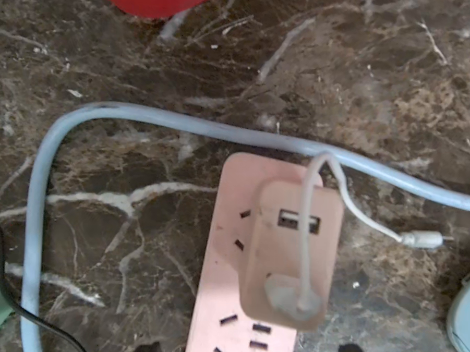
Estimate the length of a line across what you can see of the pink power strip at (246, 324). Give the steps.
Real span ~ 4.4 cm
Opposite edges: (193, 314), (296, 334)
Span in pixels = sqrt((296 - 193)**2 + (334 - 314)**2) = 105 px
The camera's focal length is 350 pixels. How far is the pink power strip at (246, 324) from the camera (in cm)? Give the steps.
Depth = focal length * real span / span in pixels = 350 * 4.4 / 105 = 14.7 cm
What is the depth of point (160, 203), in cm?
17.5
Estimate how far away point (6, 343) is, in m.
0.170
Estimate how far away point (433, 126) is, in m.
0.181
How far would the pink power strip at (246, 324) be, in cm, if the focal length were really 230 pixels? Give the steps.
Depth = focal length * real span / span in pixels = 230 * 4.4 / 105 = 9.6 cm
